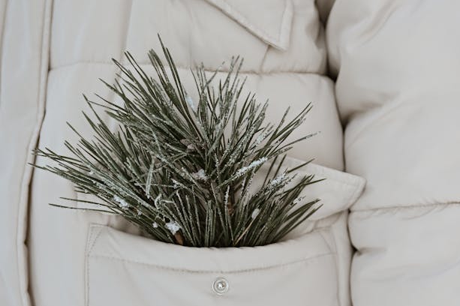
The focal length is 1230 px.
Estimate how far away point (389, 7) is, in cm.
97.0
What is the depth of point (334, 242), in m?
1.009
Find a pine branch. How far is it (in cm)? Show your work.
Location: (187, 158)
Endpoints: (67, 123), (319, 199)
Size in pixels = √((319 − 67)² + (199 − 123)²) = 263 px
Physical size ≈ 19.7 cm
Depth = focal length × physical size ÷ size in pixels = 1230 × 19.7 ÷ 263 = 92.1 cm
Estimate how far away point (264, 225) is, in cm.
96.5
